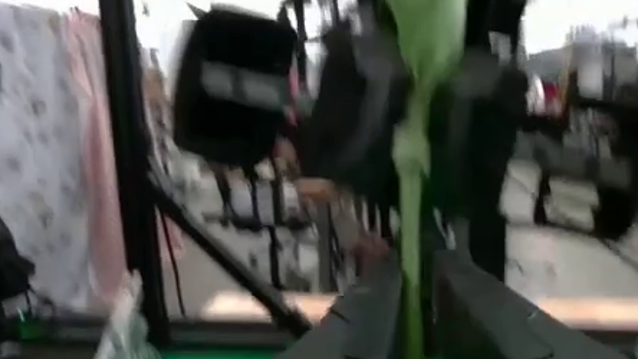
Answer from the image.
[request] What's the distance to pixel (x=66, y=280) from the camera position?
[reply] 9.8 feet
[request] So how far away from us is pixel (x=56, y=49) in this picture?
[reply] 9.7 feet
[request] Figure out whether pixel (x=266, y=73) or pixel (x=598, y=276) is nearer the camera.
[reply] pixel (x=266, y=73)
